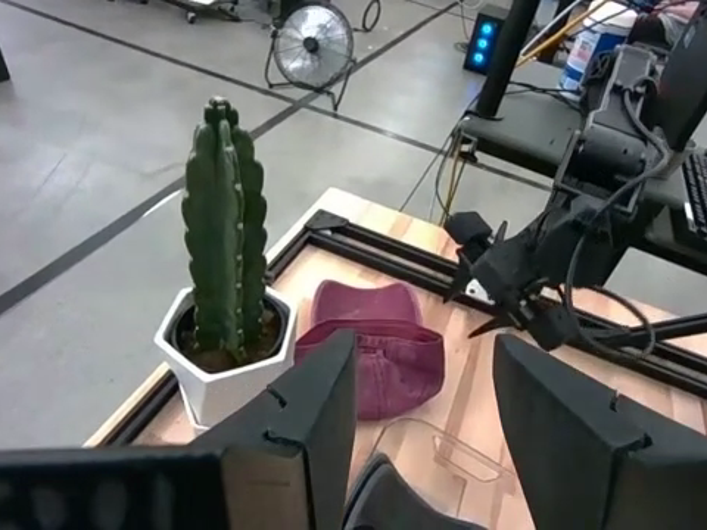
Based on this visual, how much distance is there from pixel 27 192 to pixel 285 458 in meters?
2.744

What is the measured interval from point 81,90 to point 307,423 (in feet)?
12.059

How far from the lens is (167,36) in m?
3.924

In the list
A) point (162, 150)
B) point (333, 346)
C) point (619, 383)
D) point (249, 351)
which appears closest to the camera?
point (333, 346)

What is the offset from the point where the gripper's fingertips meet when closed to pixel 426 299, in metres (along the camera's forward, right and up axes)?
(0.684, 0.105, -0.038)

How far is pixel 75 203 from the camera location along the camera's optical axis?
2303 millimetres

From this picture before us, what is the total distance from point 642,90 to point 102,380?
5.585 feet

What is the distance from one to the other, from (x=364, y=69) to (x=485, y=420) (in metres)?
3.917

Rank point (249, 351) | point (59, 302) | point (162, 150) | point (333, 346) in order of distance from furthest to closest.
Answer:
point (162, 150) > point (59, 302) > point (249, 351) > point (333, 346)

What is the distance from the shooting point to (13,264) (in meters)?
1.973

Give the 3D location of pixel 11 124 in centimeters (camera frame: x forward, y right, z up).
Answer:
(274.0, -187.0, 77.0)

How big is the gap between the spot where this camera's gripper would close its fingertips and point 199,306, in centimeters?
39.3

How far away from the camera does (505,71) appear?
1.000m

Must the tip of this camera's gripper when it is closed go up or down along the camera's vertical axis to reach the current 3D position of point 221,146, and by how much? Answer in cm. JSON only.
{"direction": "up", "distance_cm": 11.1}

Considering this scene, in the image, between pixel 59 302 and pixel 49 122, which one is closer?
pixel 59 302

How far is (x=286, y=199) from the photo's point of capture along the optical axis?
2.482 m

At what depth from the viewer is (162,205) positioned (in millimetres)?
2409

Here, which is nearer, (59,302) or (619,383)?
(619,383)

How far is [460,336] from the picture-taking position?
0.737m

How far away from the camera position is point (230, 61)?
3721mm

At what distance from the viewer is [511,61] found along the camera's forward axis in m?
0.987

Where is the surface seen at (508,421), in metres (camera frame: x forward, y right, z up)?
(0.093, 0.031, -0.031)

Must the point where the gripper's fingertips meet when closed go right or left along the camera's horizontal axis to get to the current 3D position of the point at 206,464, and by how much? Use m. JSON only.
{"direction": "left", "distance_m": 0.029}

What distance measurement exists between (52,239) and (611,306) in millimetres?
2167

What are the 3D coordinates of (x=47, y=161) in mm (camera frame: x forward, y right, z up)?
(2525, -1545, 526)

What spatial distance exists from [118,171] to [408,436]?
2424mm

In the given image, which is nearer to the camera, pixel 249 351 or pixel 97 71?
pixel 249 351
